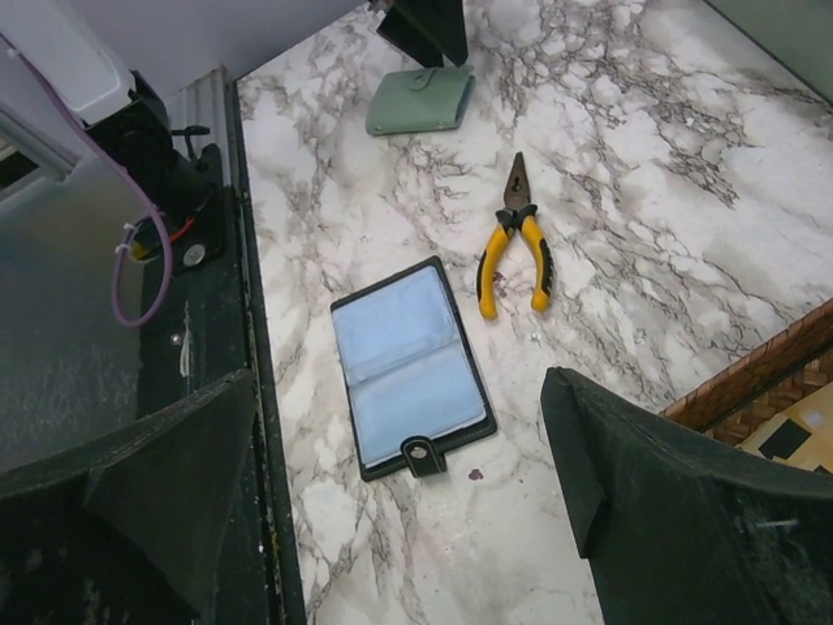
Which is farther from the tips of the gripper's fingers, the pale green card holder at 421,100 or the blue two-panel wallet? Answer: pale green card holder
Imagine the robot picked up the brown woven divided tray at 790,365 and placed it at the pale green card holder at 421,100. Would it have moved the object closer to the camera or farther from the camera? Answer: farther
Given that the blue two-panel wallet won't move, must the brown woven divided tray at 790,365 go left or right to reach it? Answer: left
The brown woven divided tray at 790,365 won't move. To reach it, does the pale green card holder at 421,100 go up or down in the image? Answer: down
